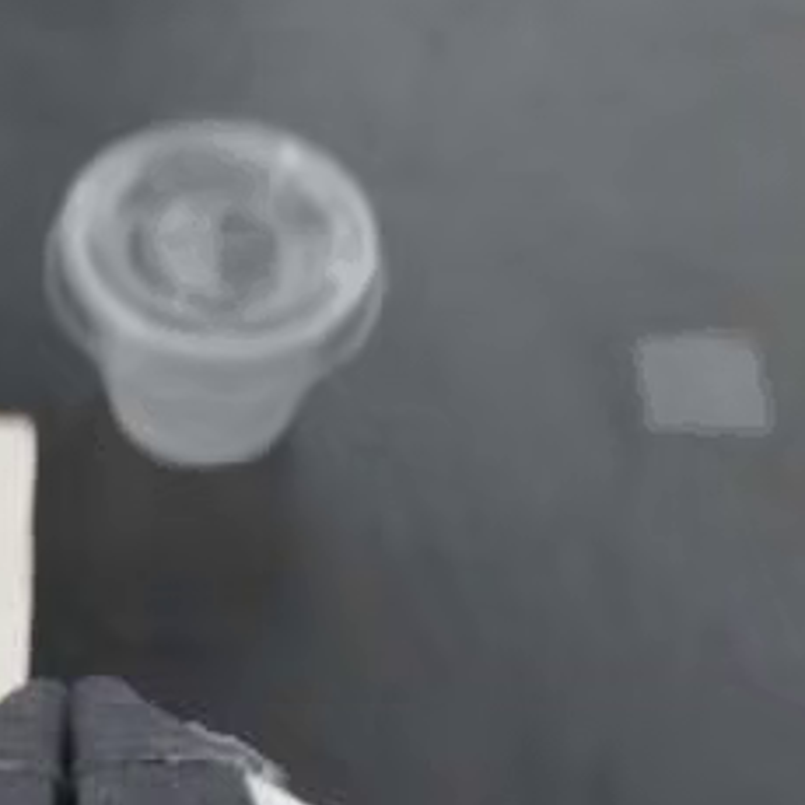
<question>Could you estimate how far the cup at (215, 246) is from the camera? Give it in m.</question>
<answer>~0.306 meters.</answer>
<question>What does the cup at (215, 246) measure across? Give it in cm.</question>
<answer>~4.3 centimeters.</answer>
